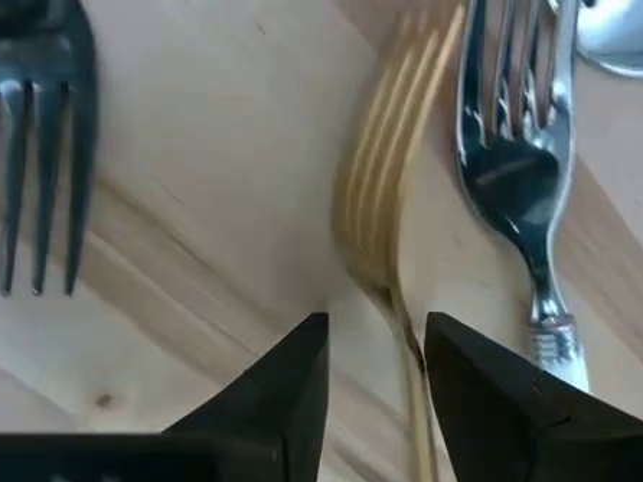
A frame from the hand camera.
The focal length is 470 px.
what move in the camera's directions, left/right, up/down and forward/back, gets the silver fork at pixel (515,160) to where the gold fork at pixel (382,217) is? In m, please. Round it.
0.03 meters left, 0.01 meters down and 0.00 meters forward

in this photo, which way does the silver fork at pixel (515,160) have to slide to end up at the black fork at pixel (22,132): right or left?
left

In screen terms, is the gold fork at pixel (382,217) up or down from the black fork at pixel (22,132)?
down

